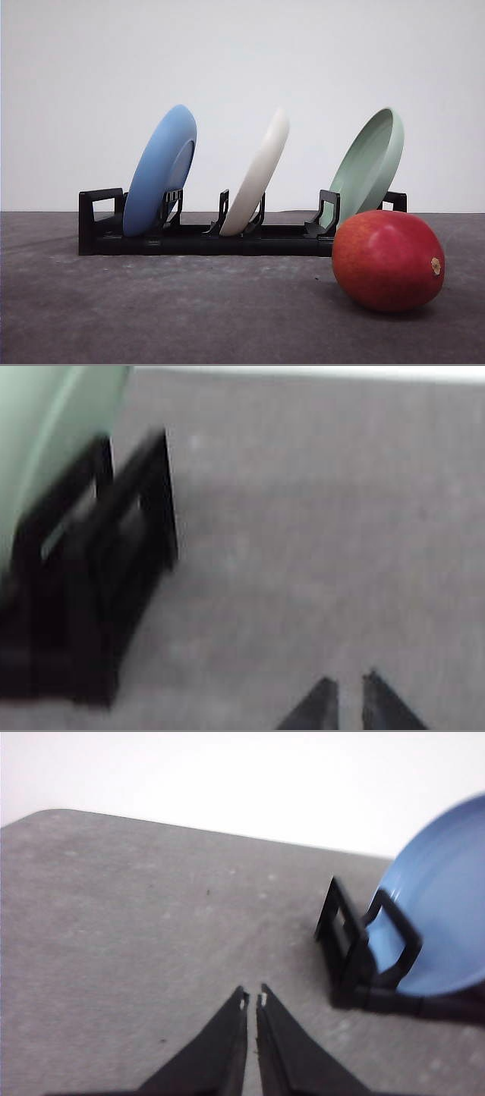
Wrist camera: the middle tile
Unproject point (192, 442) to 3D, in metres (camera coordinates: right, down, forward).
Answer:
(-0.038, -0.081, 0.548)

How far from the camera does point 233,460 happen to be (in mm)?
522

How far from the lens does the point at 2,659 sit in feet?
1.011

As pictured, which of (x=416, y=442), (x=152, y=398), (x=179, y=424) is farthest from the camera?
(x=152, y=398)

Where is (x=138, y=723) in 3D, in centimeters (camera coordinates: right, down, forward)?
(-4.2, 7.2, 30.1)

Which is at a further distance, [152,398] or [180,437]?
[152,398]

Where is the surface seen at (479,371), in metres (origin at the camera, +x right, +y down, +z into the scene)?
(0.234, -0.176, 0.667)

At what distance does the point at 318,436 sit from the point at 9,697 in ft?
1.069

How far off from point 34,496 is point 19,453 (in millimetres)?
39

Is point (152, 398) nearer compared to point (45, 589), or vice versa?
point (45, 589)

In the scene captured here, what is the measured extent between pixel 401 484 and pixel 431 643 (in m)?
0.175

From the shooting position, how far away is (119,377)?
0.344m

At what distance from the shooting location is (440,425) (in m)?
0.573

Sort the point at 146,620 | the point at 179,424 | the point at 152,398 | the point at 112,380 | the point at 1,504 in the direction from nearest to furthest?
the point at 1,504 < the point at 112,380 < the point at 146,620 < the point at 179,424 < the point at 152,398

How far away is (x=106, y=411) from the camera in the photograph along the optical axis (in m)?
0.344

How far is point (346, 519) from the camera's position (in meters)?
0.441

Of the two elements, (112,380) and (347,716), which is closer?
(347,716)

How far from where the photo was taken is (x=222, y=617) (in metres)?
0.359

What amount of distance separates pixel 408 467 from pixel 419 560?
129mm

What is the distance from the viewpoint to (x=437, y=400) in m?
0.625

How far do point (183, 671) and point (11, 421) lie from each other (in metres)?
0.139

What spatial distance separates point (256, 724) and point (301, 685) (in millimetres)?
29

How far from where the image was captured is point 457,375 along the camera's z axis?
67.4 cm
